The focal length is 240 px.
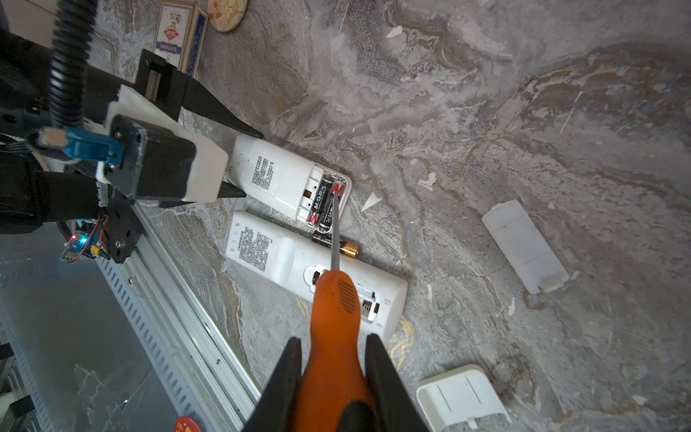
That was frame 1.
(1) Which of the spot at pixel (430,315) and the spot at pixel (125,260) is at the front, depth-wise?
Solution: the spot at pixel (430,315)
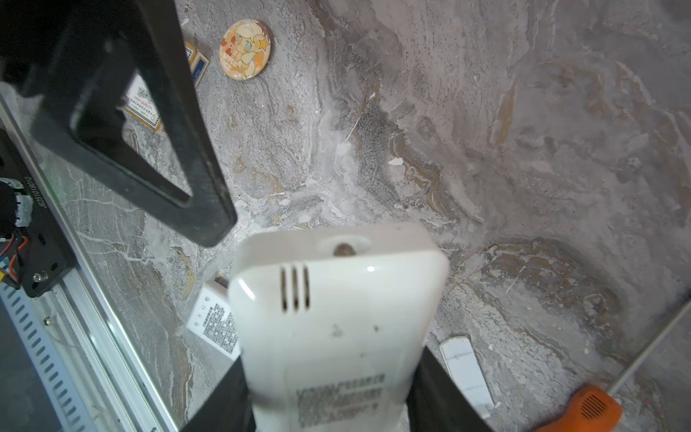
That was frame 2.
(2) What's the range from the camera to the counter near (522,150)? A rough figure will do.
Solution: 203 mm
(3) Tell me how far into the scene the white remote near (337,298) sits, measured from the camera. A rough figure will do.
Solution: 53 mm
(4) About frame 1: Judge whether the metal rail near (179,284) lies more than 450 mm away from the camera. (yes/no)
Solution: no
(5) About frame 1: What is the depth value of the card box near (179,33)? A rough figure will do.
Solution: 270 mm
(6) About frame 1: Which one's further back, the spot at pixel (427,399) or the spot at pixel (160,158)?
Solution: the spot at pixel (427,399)
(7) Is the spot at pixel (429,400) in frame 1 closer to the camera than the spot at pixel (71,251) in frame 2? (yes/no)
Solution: yes
